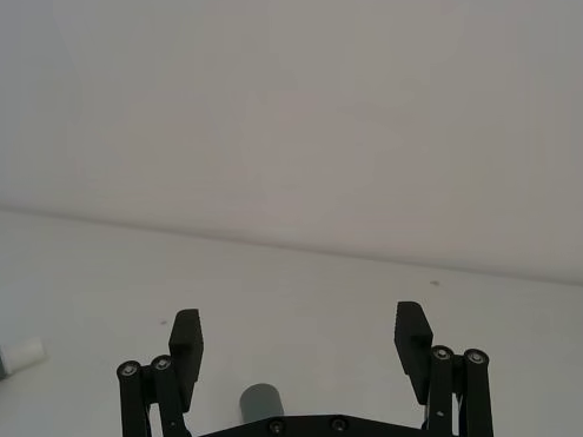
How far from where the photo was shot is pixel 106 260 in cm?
47.0

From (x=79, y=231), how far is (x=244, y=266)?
0.202 metres

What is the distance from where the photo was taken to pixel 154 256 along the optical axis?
0.482 meters

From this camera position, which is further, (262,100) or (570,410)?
(262,100)

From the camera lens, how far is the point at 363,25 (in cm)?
41.4

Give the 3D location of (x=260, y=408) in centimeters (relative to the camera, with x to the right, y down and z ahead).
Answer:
(-1.9, 11.8, 28.5)

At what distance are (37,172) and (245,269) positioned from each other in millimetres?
287

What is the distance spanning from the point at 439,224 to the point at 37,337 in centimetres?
39.8

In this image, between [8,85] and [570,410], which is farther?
[8,85]

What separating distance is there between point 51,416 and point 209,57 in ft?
1.099

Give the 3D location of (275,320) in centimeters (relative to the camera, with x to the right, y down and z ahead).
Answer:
(-1.5, 9.0, 40.6)

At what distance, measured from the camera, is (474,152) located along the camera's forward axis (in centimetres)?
45.6

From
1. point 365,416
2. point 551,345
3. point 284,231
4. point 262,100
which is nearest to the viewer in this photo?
point 365,416

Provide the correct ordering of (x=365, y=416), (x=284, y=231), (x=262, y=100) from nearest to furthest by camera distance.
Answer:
(x=365, y=416) < (x=262, y=100) < (x=284, y=231)

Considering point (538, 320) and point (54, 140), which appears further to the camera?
point (54, 140)

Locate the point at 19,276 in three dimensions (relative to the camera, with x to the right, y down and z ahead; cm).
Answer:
(-26.5, 5.6, 44.2)

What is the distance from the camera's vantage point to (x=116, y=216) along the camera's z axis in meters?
0.553

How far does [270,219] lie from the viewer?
527 mm

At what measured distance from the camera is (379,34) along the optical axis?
416 millimetres

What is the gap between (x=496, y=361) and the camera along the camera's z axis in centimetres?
38.1

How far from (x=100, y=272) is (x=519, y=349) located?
0.393 m

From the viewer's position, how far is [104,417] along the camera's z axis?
0.311 metres
